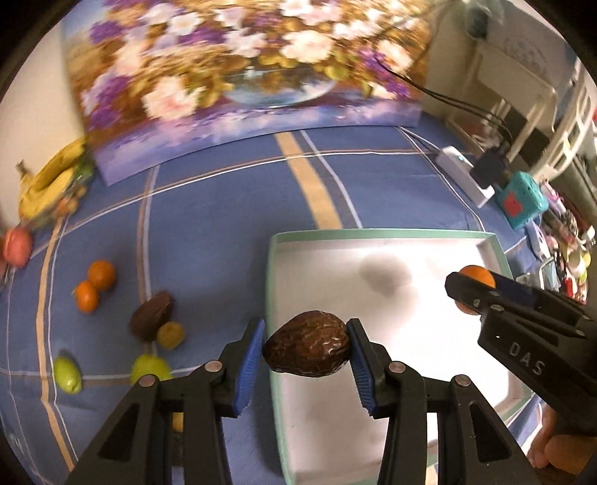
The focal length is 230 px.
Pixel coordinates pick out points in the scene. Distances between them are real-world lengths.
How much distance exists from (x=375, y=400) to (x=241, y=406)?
4.5cm

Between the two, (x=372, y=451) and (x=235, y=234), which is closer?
(x=372, y=451)

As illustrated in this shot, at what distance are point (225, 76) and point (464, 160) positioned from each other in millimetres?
399

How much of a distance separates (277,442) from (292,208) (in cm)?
23.1

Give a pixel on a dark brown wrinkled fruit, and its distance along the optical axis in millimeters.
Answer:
(307,349), 95 millimeters

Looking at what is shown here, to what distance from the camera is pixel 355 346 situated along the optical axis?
0.306 ft

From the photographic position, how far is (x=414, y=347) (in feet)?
0.620

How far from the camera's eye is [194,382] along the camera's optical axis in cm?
6.4

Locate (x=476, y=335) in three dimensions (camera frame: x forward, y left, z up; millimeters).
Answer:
(194, -198, -84)

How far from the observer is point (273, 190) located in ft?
0.836

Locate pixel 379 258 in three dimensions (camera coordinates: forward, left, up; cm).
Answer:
(22.9, -8.0, 0.4)

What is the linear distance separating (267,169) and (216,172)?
0.222 feet

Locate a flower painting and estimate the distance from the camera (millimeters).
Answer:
(239, 82), 233 millimeters

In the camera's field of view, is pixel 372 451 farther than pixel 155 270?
No

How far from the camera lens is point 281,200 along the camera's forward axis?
0.811ft

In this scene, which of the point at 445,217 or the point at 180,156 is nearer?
the point at 445,217

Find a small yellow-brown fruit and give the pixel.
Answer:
(171, 335)

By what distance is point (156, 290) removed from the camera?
0.197m

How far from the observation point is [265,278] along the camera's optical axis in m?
0.211

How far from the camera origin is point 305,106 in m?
0.292

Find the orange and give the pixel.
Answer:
(476, 275)
